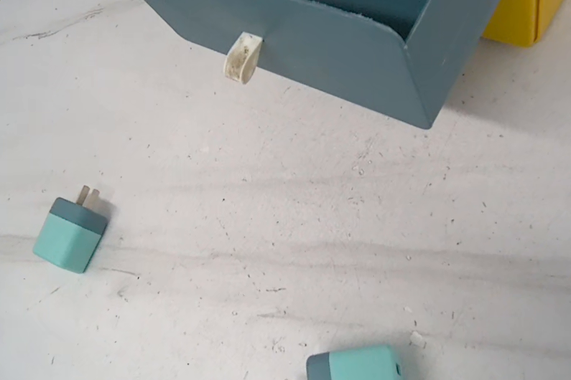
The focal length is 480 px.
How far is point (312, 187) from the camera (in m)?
0.320
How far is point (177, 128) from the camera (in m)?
0.395
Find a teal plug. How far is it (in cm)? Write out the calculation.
Pixel: (73, 227)
Edge pixels: (57, 265), (90, 190)
Apparent size = √((90 − 57)² + (265 − 190)²) = 82 px
Actual size ≈ 6.5 cm
Depth = focal length × actual size / apparent size = 480 × 6.5 / 82 = 38.0 cm
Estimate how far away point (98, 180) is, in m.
0.411
